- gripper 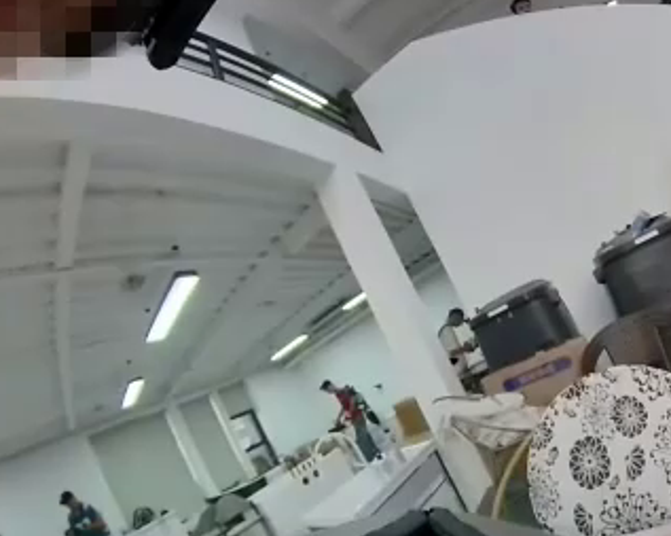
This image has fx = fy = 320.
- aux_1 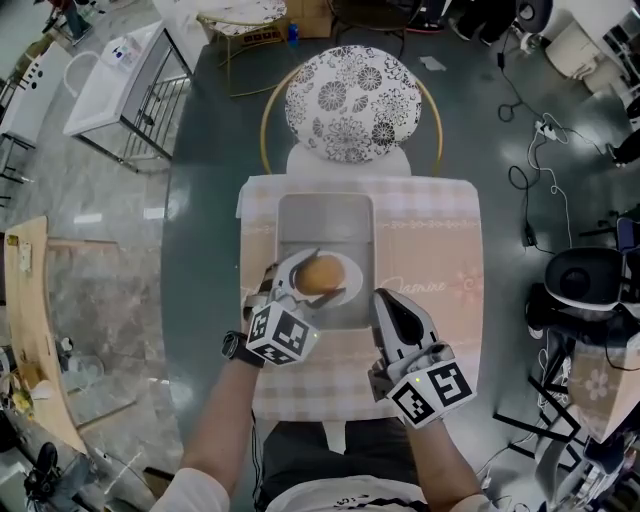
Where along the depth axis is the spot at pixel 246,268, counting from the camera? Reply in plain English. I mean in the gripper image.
Depth: 3.46 m.
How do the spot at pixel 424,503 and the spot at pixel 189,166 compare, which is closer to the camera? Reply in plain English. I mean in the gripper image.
That's the spot at pixel 424,503.
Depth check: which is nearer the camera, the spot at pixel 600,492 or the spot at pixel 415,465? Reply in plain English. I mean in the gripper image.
The spot at pixel 600,492.
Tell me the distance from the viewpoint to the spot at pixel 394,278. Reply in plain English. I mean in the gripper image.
1.99 m.
